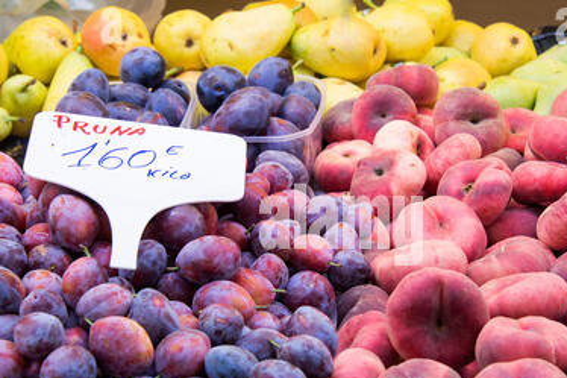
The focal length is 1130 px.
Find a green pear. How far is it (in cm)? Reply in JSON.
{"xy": [340, 47], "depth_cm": 109.9}
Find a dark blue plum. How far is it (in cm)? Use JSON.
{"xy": [243, 116], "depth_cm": 85.5}
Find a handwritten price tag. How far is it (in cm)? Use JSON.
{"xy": [134, 169], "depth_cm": 75.6}
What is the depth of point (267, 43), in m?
1.11
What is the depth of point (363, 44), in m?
1.10
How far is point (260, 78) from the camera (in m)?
0.94
